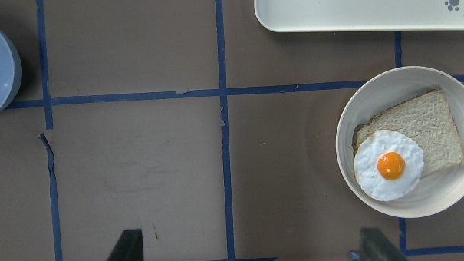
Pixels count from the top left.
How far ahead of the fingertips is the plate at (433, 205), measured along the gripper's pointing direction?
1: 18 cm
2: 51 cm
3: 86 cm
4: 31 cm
4
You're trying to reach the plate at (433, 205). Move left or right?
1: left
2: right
2
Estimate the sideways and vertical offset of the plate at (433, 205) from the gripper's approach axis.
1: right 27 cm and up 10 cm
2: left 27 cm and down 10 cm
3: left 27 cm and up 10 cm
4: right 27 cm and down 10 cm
4
